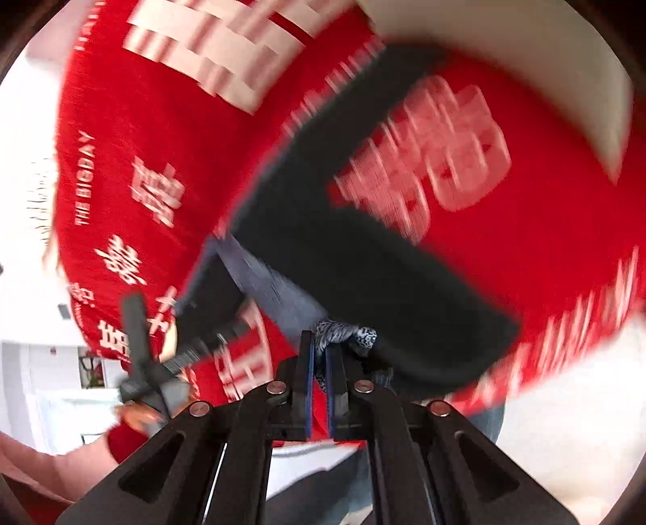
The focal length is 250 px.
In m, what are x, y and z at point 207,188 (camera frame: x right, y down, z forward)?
(-0.234, -0.183, 0.472)

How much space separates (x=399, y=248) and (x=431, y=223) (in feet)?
0.12

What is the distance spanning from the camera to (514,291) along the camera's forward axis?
13.7 centimetres

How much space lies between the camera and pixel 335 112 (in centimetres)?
27.3

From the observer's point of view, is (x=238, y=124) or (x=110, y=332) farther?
(x=110, y=332)

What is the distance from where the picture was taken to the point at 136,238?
0.56 metres

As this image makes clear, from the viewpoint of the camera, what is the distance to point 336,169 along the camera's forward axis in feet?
0.85

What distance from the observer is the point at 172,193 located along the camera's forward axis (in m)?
0.46

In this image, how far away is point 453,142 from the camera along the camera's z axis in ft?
0.55

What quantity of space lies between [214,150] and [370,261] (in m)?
0.37

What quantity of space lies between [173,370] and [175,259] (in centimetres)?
53.3

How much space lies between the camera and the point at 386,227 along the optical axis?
8.42 inches

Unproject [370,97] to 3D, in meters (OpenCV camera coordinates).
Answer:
(0.062, -0.206, 0.233)

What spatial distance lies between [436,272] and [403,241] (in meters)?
0.04

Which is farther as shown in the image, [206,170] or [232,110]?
[206,170]

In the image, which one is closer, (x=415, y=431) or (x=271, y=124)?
(x=415, y=431)

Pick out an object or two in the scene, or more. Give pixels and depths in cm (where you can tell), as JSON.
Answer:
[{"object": "pants", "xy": [363, 263], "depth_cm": 22.9}, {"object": "fabric", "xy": [343, 335]}, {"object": "blanket", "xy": [141, 141], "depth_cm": 34.9}, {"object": "pale floor", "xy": [24, 282]}]

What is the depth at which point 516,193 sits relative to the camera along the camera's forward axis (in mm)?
132
